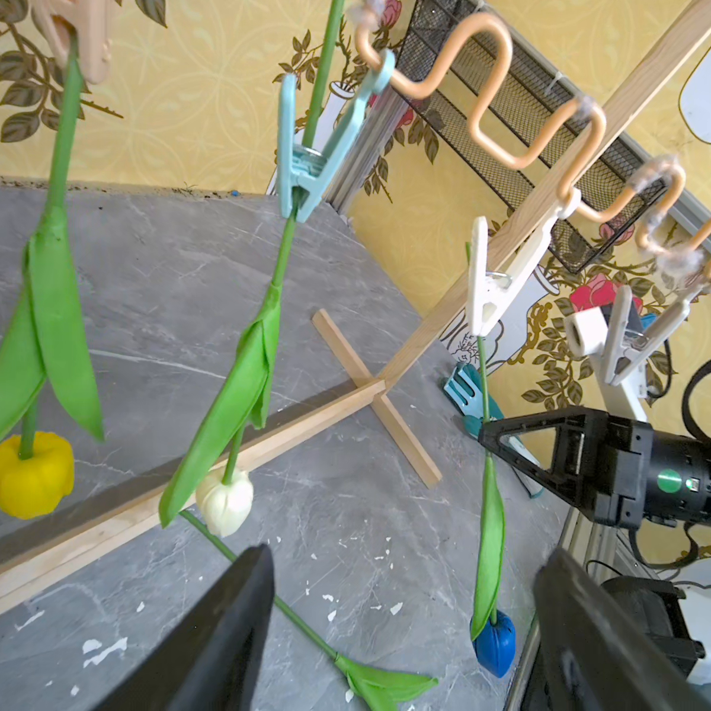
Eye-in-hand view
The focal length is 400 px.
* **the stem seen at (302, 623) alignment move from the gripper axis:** left 8.0 cm, down 25.7 cm
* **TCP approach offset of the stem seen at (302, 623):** 13.5 cm
